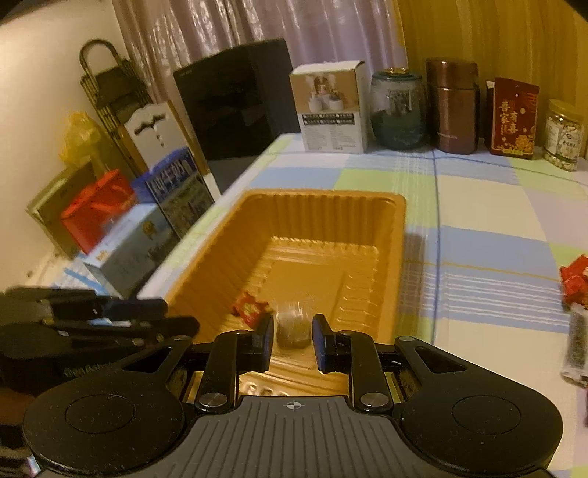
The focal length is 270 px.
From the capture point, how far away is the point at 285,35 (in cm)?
115.5

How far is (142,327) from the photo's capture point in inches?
5.68

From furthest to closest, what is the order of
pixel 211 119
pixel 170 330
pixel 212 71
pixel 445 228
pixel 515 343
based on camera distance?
pixel 211 119, pixel 212 71, pixel 445 228, pixel 515 343, pixel 170 330

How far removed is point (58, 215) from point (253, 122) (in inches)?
41.55

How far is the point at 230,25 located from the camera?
1.121 m

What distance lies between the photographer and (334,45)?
112.5 cm

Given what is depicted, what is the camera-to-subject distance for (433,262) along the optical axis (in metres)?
0.299

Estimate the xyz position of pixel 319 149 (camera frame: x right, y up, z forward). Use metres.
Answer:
(0.058, 0.229, 0.566)

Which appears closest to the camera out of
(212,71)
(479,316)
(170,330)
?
(170,330)

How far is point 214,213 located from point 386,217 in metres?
0.307

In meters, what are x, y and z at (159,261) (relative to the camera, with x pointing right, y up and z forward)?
(-0.417, -0.021, 0.794)

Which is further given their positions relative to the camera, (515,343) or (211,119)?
(211,119)

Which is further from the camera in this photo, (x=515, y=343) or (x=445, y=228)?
(x=445, y=228)

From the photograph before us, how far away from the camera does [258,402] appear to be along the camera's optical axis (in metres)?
0.057

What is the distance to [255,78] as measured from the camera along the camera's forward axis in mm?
671

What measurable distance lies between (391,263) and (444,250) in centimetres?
12.9

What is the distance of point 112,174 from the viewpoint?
970 mm

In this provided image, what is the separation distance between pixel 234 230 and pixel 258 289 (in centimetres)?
7.9

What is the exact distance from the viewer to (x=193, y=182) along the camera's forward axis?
2.956ft

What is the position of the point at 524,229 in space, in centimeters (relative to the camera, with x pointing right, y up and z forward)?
(33.1, 3.7, 28.8)

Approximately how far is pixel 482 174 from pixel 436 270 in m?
0.264

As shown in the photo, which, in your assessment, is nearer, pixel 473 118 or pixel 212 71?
pixel 473 118

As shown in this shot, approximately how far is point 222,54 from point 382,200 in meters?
0.695
